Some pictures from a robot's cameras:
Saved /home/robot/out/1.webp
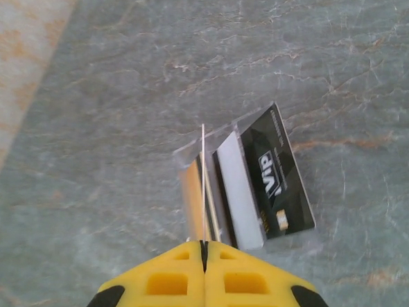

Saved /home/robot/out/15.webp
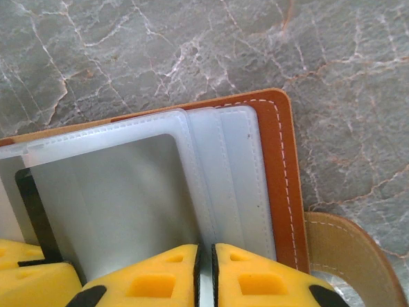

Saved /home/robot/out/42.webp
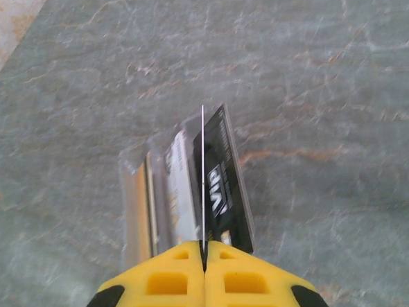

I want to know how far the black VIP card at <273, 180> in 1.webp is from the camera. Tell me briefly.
Estimated at 0.188 metres.
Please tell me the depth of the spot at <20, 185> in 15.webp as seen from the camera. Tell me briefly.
It's roughly 0.099 metres from the lens.
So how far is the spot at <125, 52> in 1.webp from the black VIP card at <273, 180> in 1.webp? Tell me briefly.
Roughly 0.298 metres in a straight line.
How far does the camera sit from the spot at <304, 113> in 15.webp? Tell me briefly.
I'd say 0.081 metres.
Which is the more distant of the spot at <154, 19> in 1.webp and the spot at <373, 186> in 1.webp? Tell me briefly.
My answer is the spot at <154, 19> in 1.webp.
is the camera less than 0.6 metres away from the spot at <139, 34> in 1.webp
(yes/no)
Yes.
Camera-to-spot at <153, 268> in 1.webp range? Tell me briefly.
0.071 metres or so.
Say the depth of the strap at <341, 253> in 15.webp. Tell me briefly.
Maybe 0.086 metres.
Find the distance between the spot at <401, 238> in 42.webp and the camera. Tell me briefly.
I'd say 0.172 metres.
